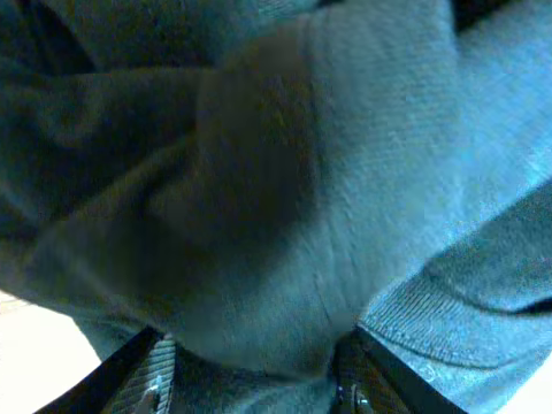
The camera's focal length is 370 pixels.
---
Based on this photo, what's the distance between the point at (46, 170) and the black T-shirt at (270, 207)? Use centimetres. around 5.7 cm
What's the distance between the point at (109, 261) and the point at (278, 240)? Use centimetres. around 4.0 cm
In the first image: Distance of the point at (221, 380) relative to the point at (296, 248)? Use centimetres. around 4.2 cm
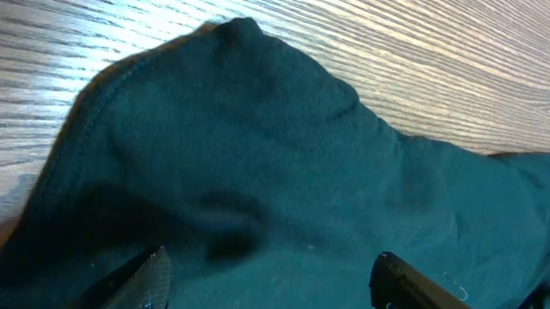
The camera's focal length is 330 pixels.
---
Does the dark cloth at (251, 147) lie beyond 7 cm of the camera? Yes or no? yes
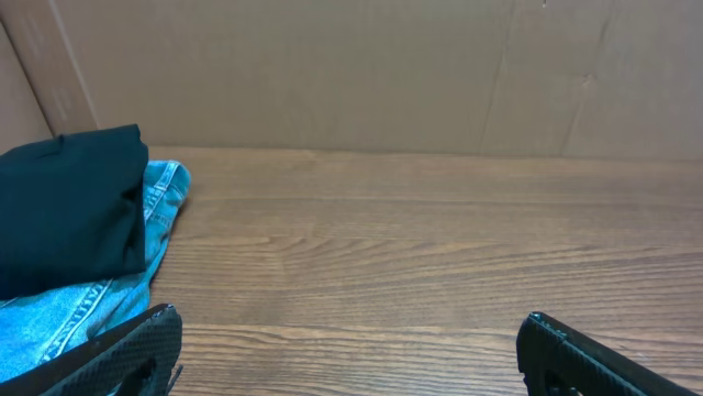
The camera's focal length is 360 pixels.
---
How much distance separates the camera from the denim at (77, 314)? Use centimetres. around 25.8 cm
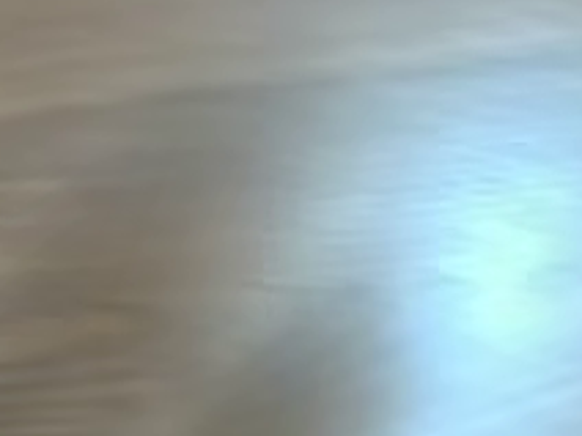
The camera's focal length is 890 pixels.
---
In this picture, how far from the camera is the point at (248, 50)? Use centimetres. around 37.6 cm
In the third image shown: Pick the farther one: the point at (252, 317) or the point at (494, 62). the point at (494, 62)
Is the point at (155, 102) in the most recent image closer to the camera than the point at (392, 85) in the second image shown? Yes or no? no
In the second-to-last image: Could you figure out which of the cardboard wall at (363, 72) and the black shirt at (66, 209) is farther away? the cardboard wall
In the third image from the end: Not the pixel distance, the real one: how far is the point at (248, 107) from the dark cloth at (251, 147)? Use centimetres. around 1.8 cm
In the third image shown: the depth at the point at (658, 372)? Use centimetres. around 27.0 cm
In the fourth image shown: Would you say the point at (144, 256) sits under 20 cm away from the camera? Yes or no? no
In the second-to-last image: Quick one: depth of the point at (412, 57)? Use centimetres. around 54.2 cm
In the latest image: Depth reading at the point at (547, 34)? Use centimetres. around 37.5 cm
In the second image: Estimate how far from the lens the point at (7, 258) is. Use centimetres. around 11.6 cm
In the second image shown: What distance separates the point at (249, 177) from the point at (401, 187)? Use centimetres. around 10.1 cm
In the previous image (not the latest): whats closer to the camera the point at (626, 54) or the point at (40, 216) the point at (40, 216)
